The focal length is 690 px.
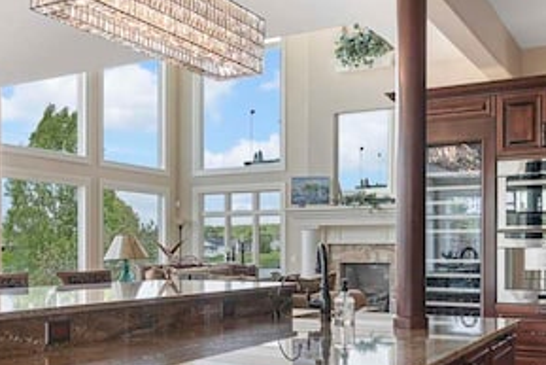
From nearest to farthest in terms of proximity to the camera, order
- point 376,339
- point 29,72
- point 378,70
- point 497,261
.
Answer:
1. point 376,339
2. point 497,261
3. point 29,72
4. point 378,70

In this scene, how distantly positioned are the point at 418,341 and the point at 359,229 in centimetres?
758

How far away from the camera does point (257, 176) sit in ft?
36.0

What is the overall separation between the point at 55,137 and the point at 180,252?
10.3 feet

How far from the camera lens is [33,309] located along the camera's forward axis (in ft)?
6.97

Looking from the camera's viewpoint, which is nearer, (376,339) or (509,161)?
(376,339)

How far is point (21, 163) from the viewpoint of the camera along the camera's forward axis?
8350 mm

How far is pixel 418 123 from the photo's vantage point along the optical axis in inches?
128

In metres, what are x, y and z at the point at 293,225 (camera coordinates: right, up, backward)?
(0.30, -0.67, -10.50)

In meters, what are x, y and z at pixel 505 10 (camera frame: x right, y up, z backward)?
(1.39, 1.02, -4.40)

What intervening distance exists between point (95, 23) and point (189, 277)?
4825mm

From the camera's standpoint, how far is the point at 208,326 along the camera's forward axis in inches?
116

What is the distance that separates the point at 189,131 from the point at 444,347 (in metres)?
9.46

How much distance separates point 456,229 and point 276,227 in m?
6.16

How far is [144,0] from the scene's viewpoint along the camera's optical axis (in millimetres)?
3055

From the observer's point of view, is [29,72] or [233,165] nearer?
[29,72]

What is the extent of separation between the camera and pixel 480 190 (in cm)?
476

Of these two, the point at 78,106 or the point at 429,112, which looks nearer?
the point at 429,112

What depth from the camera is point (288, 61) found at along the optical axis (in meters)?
10.9

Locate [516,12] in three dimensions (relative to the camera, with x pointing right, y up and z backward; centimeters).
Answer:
(147, 101, -444)

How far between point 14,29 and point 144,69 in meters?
6.51

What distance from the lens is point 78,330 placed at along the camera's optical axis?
2.30m

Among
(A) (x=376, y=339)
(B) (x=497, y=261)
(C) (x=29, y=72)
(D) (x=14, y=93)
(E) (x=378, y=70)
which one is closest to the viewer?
(A) (x=376, y=339)
